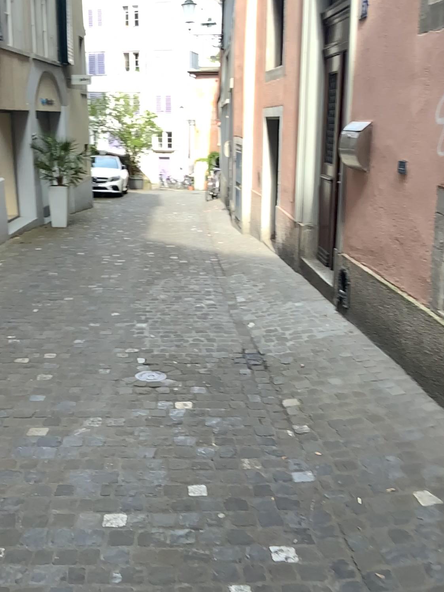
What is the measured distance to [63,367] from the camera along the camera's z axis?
3.89m

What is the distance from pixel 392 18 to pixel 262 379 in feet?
7.94

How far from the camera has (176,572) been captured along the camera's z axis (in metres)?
2.15

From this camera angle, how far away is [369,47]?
4.45 meters

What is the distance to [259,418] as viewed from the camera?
3312 mm

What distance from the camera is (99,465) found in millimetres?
2784

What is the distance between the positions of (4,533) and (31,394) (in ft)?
4.10

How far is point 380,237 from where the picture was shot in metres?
4.28

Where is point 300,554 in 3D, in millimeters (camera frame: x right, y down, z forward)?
(276, 907, 2273)

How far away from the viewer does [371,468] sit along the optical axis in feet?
9.20

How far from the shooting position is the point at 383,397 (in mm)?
3504

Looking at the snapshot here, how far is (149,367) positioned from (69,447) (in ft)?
3.57

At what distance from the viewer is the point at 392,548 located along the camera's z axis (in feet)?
7.53

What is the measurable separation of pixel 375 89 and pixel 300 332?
1789 mm

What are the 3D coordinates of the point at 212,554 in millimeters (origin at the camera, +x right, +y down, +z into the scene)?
(-36, 901, 2249)

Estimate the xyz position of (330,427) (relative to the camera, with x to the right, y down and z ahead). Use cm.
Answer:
(54, 65, 320)

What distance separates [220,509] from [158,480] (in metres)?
0.33
